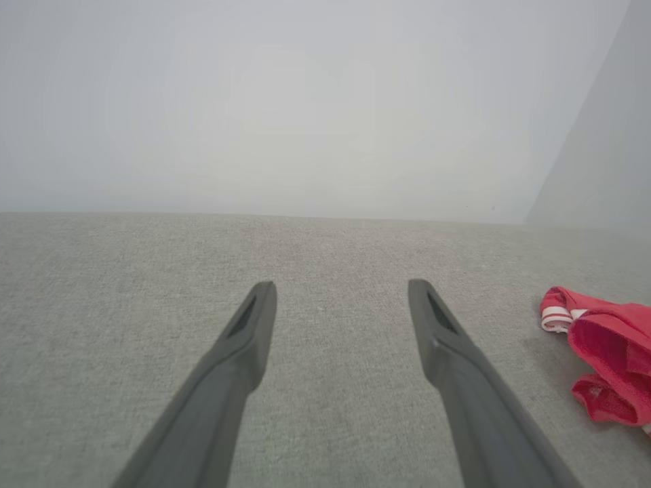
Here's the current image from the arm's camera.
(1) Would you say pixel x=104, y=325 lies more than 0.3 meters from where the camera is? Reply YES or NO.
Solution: NO.
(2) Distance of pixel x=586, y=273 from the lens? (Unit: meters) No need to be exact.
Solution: ~0.33 meters.
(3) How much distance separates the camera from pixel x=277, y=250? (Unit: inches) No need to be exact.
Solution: ~12 inches.
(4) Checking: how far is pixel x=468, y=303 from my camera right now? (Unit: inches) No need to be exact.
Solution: ~11 inches.
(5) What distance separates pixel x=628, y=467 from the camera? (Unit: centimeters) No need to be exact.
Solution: ~17 centimeters.
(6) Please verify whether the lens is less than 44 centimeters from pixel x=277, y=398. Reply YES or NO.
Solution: YES.
